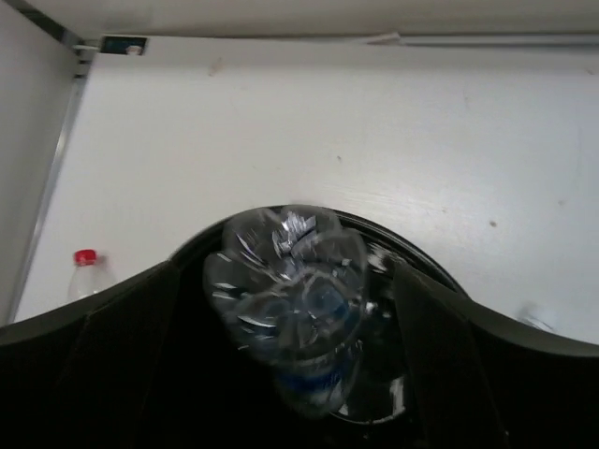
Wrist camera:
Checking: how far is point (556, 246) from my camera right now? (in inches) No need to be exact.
Close to 16 inches.
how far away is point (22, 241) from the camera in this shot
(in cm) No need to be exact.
71 centimeters, roughly.
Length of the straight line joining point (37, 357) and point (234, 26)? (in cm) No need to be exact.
That's roughly 61 centimeters.
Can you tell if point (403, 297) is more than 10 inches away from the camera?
no
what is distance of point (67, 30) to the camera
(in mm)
Roughly 701 millimeters.
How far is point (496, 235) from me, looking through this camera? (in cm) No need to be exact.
Its depth is about 42 centimeters.
